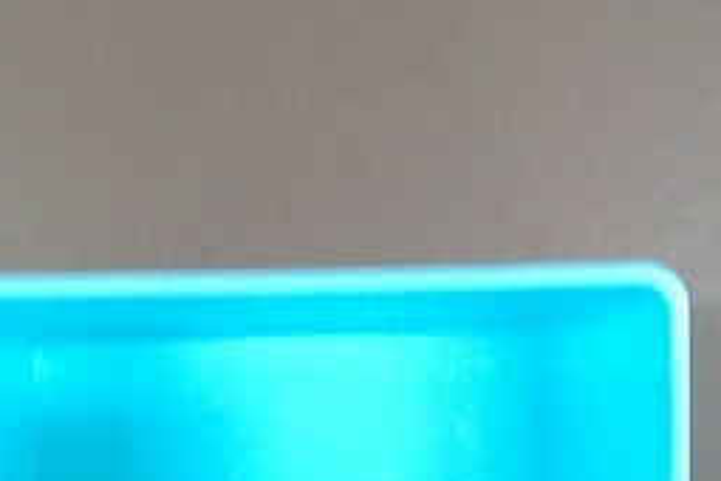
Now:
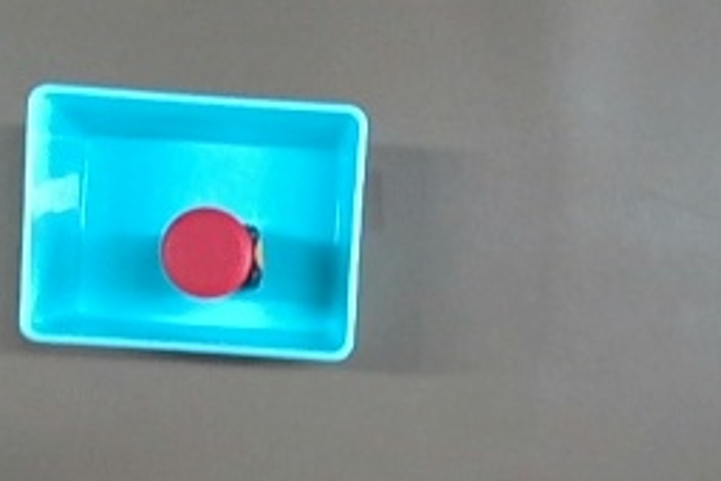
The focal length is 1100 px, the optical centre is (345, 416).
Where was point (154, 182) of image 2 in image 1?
[178, 438]
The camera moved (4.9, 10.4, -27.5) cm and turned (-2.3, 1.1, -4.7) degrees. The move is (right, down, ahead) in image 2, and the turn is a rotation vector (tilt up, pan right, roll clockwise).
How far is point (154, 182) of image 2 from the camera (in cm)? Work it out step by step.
Match in image 1: (178, 438)
Lens distortion: small
Without the rotation = (178, 438) rotated by (2.3, -1.1, 4.7) degrees = (157, 379)
Parallax in y = 379 - 182 = 197 px
Pixels from centre = 379 - 416 = -37 px
Depth = (focal length * move down - pixels from centre * move ahead) / parallax = (1100 * 10.4 - (-37) * (-27.5)) / 197 = (11440 - 1017.5) / 197 = 10422.5 / 197 = 52.9 cm
